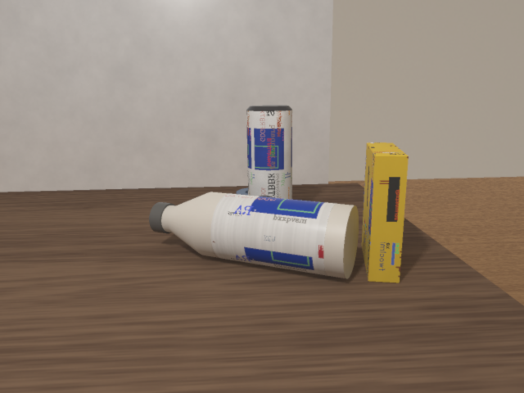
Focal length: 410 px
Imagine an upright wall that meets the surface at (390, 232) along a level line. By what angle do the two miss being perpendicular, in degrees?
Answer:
~90°.
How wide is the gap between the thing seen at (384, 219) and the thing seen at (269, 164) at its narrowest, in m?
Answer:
~0.109 m.
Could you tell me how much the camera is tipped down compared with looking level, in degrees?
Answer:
~14°.
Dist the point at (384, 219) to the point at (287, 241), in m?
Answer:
~0.076 m.
